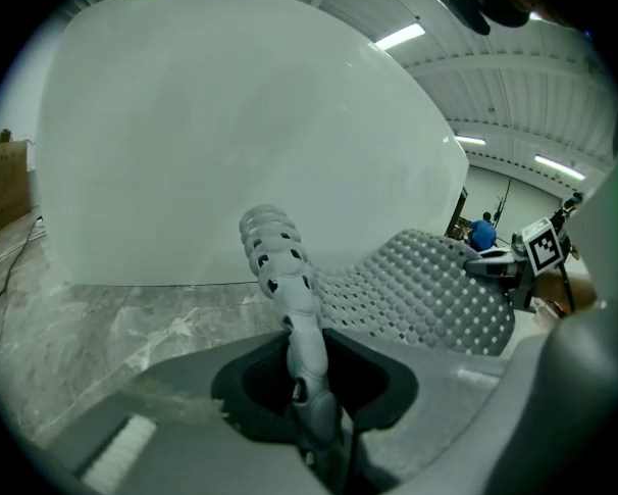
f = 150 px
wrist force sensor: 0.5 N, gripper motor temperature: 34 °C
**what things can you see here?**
pale panel, grey perforated piece, marbled floor, ceiling lights, black and white marker, person in blue, cardboard box

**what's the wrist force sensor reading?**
0.5 N

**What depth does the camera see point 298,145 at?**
The estimated depth of point 298,145 from the camera is 21.7 centimeters.

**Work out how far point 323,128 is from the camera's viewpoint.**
The camera is separated from point 323,128 by 21.7 centimeters.

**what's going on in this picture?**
a wide-angle gripper camera looks out at a big smooth pale panel, with a grey perforated piece in front of it and a person in blue in the background of a large room.

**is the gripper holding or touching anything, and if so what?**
looks like a grey perforated piece, though it's hard to be sure

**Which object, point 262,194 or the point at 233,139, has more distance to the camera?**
Checking point 262,194 against the point at 233,139, the farther from the camera turns out to be point 262,194.

